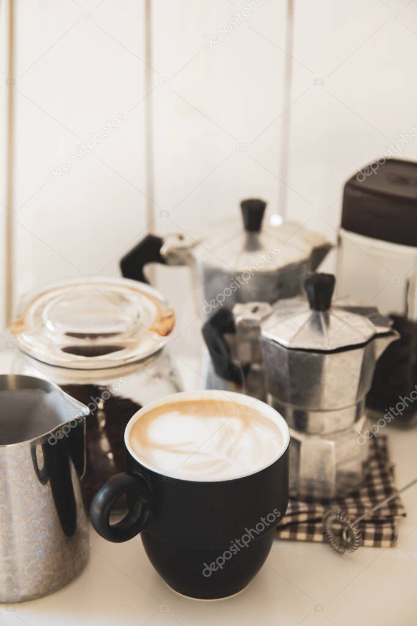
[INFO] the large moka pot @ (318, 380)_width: 97 millimetres
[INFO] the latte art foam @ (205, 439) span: 91 millimetres
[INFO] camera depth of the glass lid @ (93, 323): 737 millimetres
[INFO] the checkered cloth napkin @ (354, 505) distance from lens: 753 millimetres
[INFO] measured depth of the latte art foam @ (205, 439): 676 millimetres
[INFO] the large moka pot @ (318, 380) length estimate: 143 millimetres
